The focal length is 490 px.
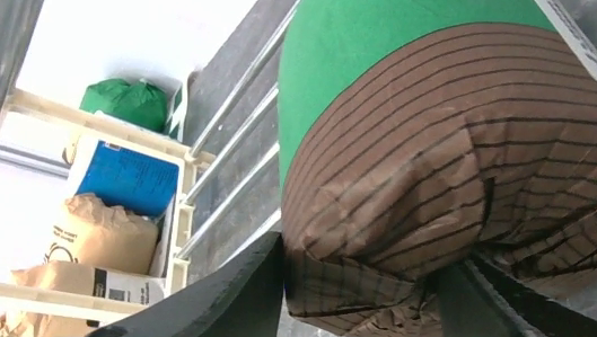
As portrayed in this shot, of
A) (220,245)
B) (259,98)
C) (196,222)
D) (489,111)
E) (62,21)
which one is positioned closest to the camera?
(489,111)

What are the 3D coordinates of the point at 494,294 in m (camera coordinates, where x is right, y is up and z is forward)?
(0.038, -0.024, 0.089)

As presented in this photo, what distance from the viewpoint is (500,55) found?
10.5 centimetres

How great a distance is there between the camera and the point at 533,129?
9.3 centimetres

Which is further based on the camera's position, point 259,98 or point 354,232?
point 259,98

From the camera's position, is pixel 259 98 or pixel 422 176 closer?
pixel 422 176

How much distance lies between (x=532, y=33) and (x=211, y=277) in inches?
3.66

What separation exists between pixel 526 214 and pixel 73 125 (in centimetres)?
43.8

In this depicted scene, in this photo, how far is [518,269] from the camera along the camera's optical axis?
12.3 centimetres

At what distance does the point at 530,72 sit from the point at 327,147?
0.160 ft

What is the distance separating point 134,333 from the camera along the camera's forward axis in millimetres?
76

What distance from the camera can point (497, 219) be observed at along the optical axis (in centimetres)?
10.6

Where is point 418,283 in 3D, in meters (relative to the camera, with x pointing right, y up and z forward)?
(0.030, -0.029, 0.118)

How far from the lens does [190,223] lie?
0.470 m

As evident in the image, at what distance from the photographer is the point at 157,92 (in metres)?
0.762

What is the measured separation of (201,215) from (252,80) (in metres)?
0.147

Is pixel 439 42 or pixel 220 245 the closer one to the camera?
pixel 439 42

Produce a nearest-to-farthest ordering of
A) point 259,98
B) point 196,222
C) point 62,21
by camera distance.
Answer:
point 259,98 → point 196,222 → point 62,21

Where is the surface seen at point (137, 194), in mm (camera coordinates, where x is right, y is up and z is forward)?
(-185, -31, 597)

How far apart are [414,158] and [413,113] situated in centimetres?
1.2

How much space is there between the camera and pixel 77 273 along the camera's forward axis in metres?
0.467

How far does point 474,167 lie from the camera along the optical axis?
9.4cm
